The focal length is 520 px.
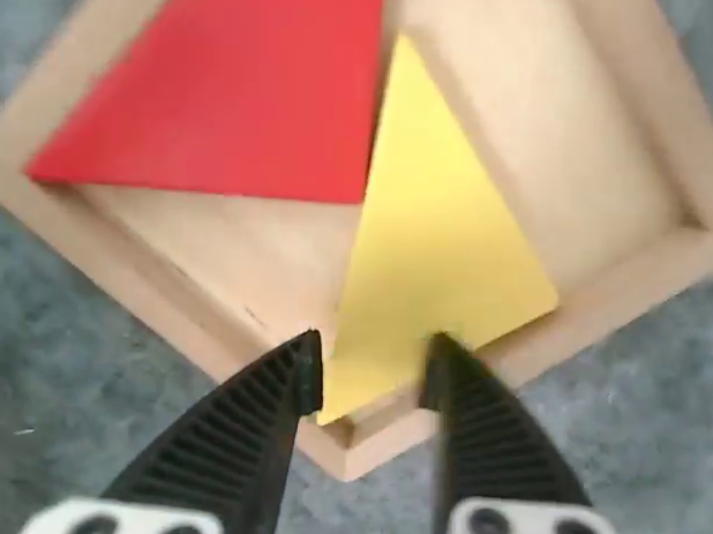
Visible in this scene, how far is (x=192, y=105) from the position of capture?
0.114 metres

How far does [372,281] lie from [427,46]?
57 millimetres

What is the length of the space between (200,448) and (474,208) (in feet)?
0.264

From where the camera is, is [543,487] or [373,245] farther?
[373,245]

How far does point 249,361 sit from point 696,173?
0.119 metres

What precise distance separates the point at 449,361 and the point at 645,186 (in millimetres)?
63

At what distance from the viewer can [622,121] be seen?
0.119 metres

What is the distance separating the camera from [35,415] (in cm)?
16.1

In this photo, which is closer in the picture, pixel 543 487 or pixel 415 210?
pixel 543 487

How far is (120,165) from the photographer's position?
0.120 meters

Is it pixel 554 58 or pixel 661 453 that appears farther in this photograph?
pixel 661 453

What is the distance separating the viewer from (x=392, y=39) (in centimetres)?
11.3

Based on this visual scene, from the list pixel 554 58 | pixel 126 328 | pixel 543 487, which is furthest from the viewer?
pixel 126 328

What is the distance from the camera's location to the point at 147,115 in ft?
0.377

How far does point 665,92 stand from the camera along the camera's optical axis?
0.368 ft

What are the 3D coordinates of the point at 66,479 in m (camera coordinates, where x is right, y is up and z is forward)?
(-0.096, -0.071, 0.174)

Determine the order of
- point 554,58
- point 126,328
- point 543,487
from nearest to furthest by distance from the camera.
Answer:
point 543,487 < point 554,58 < point 126,328

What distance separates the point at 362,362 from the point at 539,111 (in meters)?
0.078

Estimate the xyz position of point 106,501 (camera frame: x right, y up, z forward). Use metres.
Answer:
(-0.036, -0.034, 0.076)

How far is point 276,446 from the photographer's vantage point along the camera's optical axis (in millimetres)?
97

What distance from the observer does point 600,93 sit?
0.382 feet

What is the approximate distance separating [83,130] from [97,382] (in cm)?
7.7

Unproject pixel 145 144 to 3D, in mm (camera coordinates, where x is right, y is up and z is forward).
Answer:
(-48, 28, 118)
